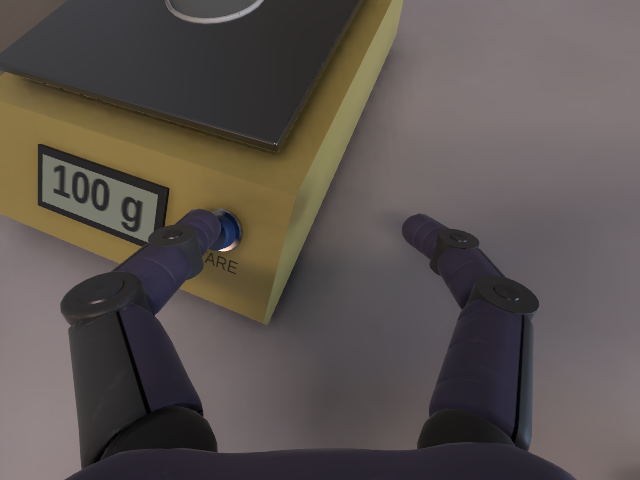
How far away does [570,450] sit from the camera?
148 millimetres

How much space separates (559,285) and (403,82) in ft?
0.701

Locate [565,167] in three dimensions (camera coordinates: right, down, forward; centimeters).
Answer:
(19.6, -5.8, 22.0)

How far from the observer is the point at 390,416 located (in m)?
0.156

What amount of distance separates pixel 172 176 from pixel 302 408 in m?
0.151

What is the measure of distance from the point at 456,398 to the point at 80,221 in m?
0.217

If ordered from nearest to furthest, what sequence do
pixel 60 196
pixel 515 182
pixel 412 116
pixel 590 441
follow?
pixel 590 441
pixel 60 196
pixel 515 182
pixel 412 116

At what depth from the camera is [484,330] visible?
7.2 centimetres

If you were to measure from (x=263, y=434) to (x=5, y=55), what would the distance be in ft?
0.889

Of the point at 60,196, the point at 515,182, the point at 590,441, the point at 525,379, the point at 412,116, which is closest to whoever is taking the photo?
the point at 525,379

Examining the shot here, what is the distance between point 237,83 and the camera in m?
0.150

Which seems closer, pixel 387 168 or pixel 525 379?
pixel 525 379

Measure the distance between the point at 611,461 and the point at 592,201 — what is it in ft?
0.547

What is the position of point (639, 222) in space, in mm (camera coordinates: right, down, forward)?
(231, -13, 199)

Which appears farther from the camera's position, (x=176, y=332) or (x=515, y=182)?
(x=515, y=182)

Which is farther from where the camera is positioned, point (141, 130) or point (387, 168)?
point (387, 168)

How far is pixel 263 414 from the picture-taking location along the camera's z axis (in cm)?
15.8

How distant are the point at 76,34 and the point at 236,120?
0.133 m

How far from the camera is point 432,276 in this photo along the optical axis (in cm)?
18.8

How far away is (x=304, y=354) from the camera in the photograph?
170mm

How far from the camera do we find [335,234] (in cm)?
20.2

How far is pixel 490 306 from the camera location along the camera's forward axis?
0.080m

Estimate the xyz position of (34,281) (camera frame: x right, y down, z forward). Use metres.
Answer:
(-0.202, 0.029, 0.194)
